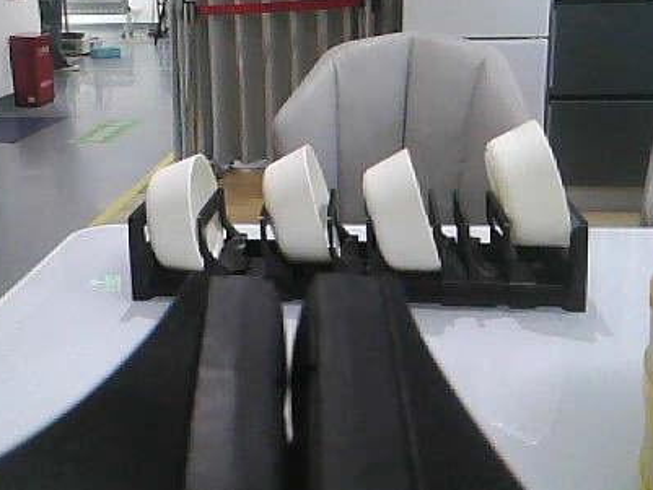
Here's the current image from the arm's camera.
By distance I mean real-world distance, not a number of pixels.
Measured point to point, the spot at (x=393, y=44) and the spot at (x=591, y=272) are 94cm apart.
Measured point to point, the spot at (x=490, y=114) and the spot at (x=556, y=209) are 84cm apart.
Measured point to point, the spot at (x=105, y=238) and the spot at (x=372, y=300) are 83cm apart.
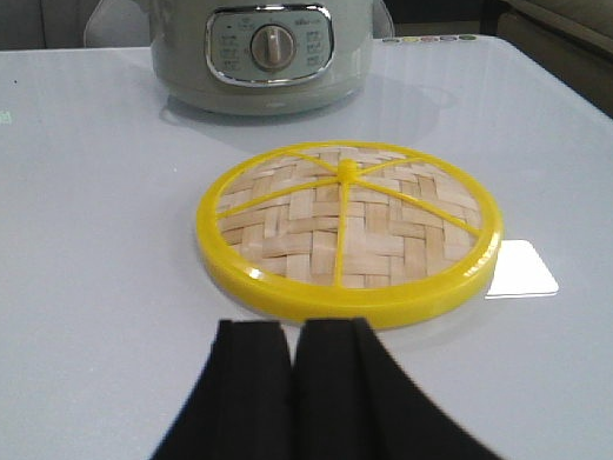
Measured point to point, the spot at (x=584, y=421) and the spot at (x=247, y=422) are 27cm apart.
Measured point to point, the spot at (x=545, y=413) and the spot at (x=462, y=202) are 16cm apart.
Measured point to point, the spot at (x=515, y=207) and the spot at (x=180, y=107) are 37cm apart.
